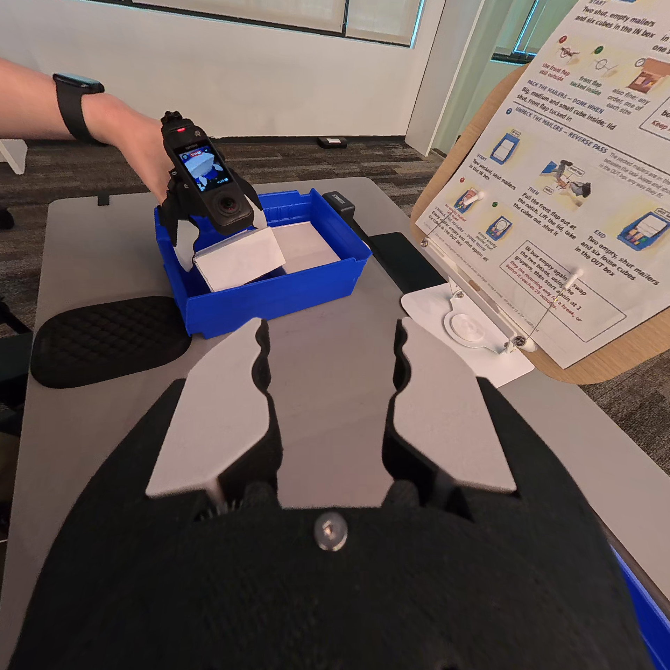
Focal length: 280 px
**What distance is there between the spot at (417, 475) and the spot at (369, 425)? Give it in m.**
0.333 m

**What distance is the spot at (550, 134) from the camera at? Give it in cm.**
31.2 cm

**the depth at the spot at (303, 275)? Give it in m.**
0.409 m

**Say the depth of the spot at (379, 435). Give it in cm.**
38.2 cm

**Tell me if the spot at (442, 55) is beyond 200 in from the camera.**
no

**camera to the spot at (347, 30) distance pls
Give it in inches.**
92.2 in

